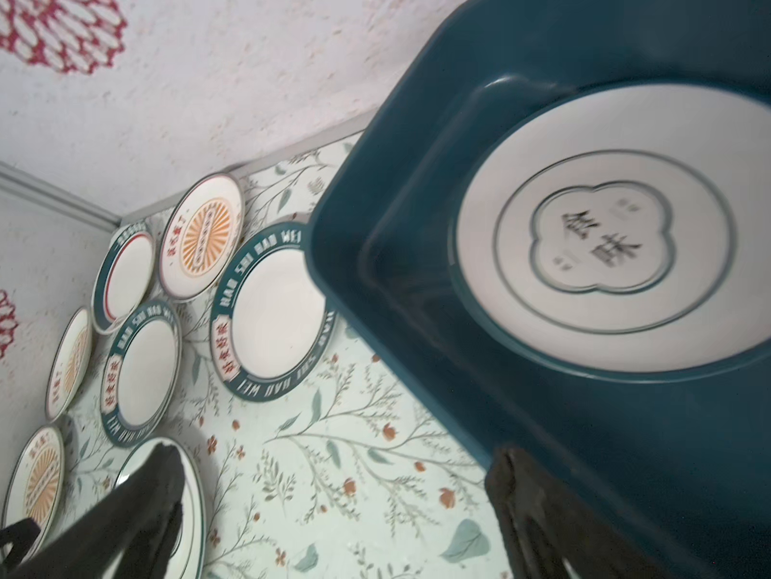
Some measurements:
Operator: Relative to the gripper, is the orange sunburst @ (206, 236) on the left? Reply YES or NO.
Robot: YES
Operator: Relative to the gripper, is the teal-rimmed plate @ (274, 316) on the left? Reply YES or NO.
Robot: YES
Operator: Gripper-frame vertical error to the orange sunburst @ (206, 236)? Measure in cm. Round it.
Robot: It's 7 cm down.
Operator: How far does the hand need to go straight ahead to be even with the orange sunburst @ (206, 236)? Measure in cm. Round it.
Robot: About 38 cm, forward only.
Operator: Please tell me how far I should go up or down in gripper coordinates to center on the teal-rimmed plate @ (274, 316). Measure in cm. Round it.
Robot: Shift 10 cm down.
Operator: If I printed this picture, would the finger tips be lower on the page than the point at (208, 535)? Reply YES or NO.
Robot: NO.
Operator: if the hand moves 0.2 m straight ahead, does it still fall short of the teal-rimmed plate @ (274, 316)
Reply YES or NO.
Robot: YES
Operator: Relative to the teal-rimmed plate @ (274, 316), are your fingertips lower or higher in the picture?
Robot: The fingertips are lower in the picture.
